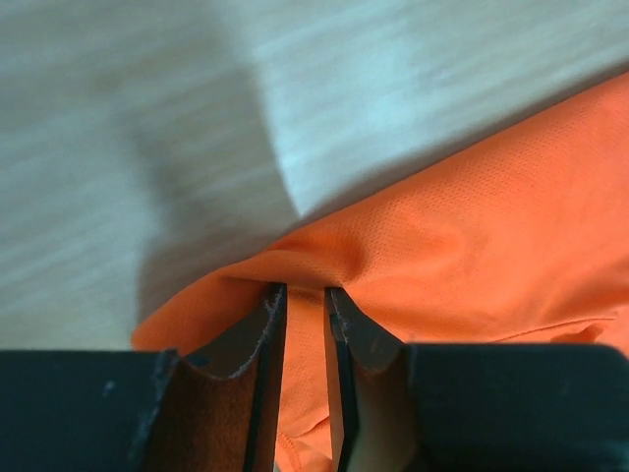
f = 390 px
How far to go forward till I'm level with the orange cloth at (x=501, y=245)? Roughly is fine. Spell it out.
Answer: two centimetres
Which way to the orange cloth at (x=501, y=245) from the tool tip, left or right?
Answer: right
